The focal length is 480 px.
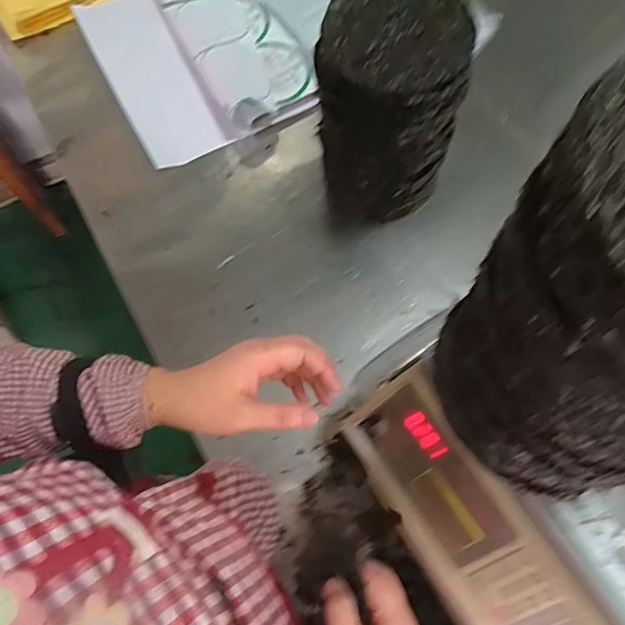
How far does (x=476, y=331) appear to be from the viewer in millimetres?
355

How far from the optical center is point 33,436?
0.371 meters

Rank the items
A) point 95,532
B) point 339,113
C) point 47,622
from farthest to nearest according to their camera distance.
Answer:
point 339,113, point 95,532, point 47,622

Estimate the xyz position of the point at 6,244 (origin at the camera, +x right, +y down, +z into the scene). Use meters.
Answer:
(-1.038, -0.220, 1.688)

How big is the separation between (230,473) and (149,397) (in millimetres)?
208

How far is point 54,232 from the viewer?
169.3 centimetres

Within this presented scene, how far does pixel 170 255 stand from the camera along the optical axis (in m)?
0.849

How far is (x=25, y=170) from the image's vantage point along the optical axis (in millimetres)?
1693

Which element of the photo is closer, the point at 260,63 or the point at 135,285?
the point at 135,285

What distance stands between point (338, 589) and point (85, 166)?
165.3 centimetres

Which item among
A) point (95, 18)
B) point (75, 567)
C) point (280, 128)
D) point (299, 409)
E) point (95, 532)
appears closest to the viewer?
point (75, 567)

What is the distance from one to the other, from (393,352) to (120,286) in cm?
50.3

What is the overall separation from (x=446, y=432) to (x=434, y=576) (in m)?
0.165

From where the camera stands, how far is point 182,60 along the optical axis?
1019 millimetres

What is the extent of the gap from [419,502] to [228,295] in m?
0.483

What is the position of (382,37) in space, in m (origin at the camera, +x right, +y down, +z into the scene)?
(0.095, -0.359, 0.676)

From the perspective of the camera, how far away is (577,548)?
39.6 cm

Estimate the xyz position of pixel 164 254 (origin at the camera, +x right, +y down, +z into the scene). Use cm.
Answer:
(-25.4, -9.4, 84.7)

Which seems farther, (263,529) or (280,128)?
(280,128)

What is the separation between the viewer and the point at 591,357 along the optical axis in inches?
9.36

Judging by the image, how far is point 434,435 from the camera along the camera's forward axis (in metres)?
0.490

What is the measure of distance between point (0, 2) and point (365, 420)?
1.271m

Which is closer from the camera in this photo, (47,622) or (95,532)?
(47,622)
